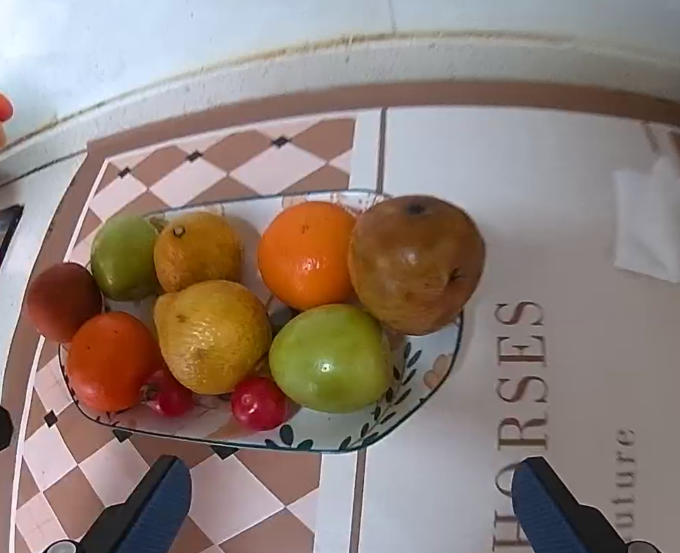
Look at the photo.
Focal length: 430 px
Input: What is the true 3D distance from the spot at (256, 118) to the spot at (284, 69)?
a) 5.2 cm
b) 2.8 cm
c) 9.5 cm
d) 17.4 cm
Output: a) 5.2 cm
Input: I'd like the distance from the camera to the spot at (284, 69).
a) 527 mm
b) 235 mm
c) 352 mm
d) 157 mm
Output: c) 352 mm
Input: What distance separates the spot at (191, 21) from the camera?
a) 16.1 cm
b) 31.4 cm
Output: b) 31.4 cm
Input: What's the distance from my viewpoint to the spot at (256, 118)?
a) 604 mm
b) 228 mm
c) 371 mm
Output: c) 371 mm
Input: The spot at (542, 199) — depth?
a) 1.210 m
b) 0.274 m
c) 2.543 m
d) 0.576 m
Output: b) 0.274 m
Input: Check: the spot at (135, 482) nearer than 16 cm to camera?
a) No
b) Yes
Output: a) No
